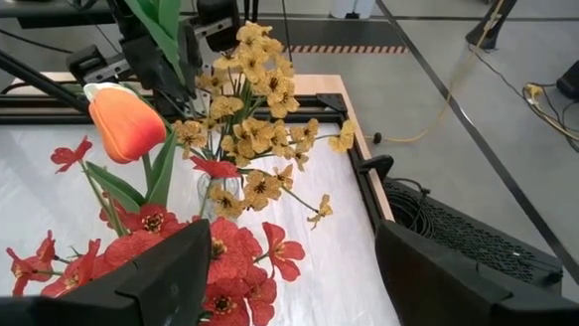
The straight-line distance between the gripper tips and the orange tulip is 119 mm.
The left-right offset of the green leaf at (125, 194) with respect to the end effector is 102 mm to the left.
The forward distance from the fingertips along the tool axis to the green leaf at (125, 194) is 95 mm.
